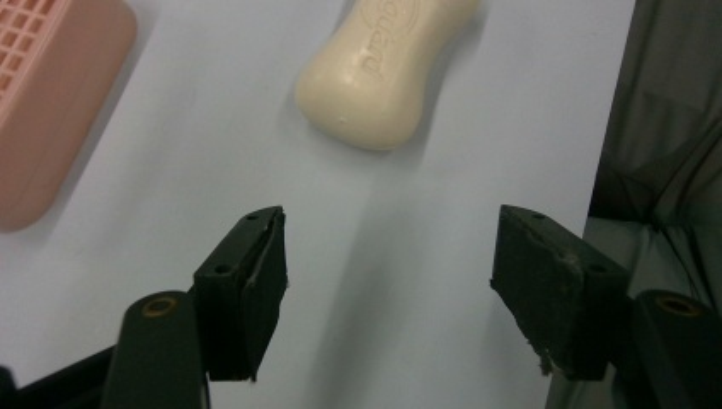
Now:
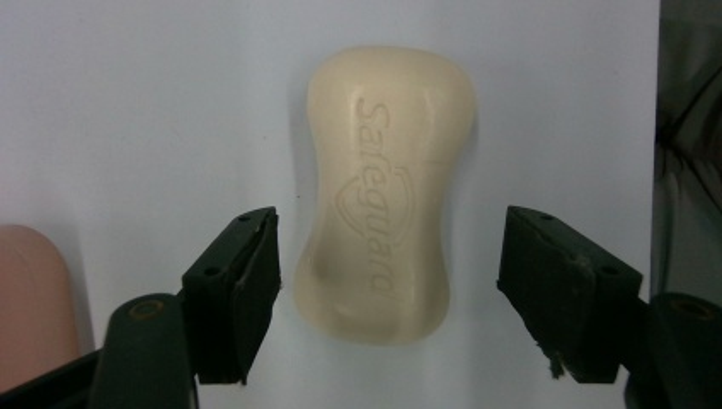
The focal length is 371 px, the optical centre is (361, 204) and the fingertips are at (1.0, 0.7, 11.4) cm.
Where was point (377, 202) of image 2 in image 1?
[390, 11]
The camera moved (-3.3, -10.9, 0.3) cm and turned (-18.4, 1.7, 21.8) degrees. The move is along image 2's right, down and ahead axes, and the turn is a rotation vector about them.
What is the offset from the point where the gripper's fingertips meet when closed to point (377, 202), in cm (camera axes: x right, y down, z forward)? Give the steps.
Match in image 1: (390, 11)
Lens distortion: small
Corrected for the turn = (390, 11) rotated by (18.4, -1.7, -21.8) degrees = (265, -169)
Shift in y = -169 - 202 = -371 px
Pixels from centre = -169 - 204 = -373 px
Depth = (focal length * move down - pixels from centre * move ahead) / shift = (371 * (-10.9) - (-373) * 0.3) / (-371) = (-4043.9 - (-111.9)) / (-371) = -3932 / (-371) = 10.6 cm
Right of the camera = (x - centre x) * depth / focal length = (377 - 361) * 10.6 / 371 = 0.5 cm
Down from the camera = (y - centre y) * depth / focal length = (202 - 204) * 10.6 / 371 = -0.1 cm
From the fingertips = (right, down, depth) - fingertips = (0.5, -0.1, 10.6) - (1.0, 0.7, 11.4) = (-0.5, -0.8, -0.8) cm
Between the fingers? yes
